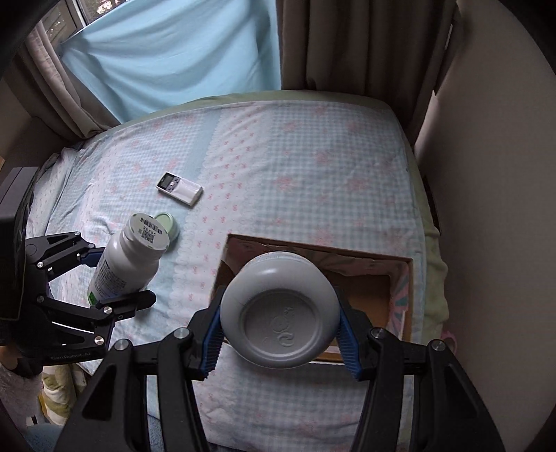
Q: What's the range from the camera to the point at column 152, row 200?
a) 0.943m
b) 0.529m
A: b
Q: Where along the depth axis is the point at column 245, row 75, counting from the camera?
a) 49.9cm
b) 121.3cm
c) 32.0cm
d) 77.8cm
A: d
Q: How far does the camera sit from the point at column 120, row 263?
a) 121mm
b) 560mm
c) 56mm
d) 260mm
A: a
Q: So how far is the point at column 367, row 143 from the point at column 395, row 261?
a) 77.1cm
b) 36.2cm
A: b
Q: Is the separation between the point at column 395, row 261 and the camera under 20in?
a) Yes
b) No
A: a
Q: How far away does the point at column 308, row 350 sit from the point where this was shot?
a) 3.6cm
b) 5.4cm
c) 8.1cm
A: c
